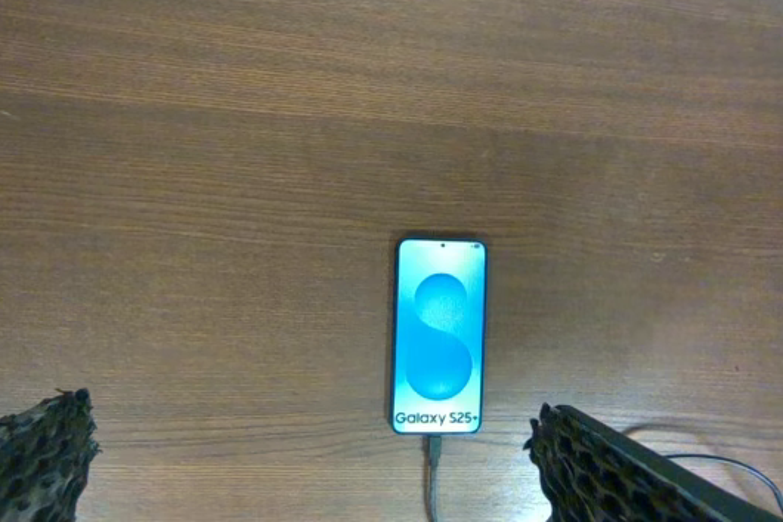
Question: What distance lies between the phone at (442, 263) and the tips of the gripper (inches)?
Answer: 12.3 inches

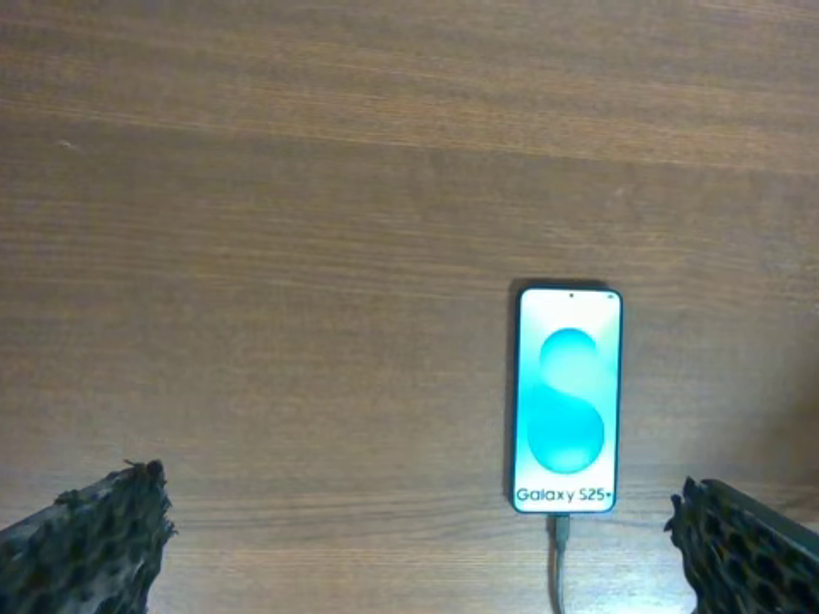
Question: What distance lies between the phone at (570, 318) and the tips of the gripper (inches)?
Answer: 12.2 inches

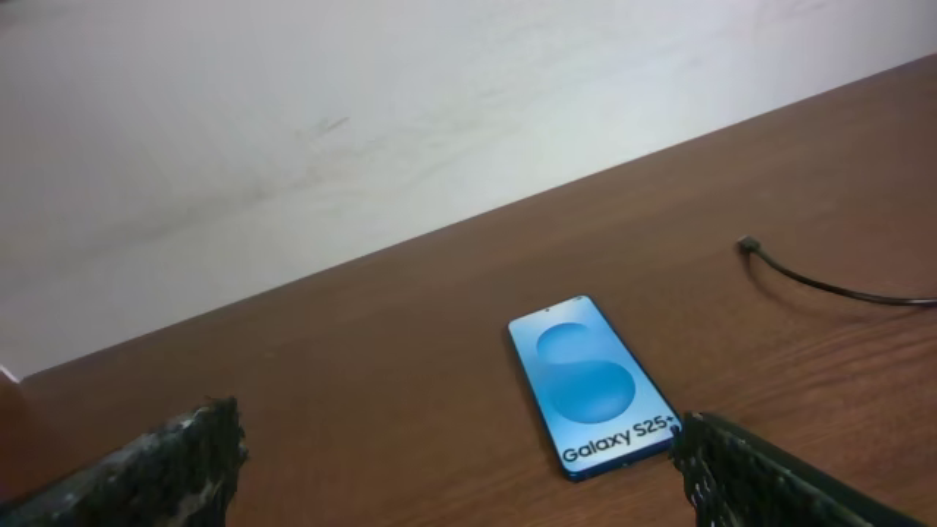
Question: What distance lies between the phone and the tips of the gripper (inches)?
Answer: 9.0 inches

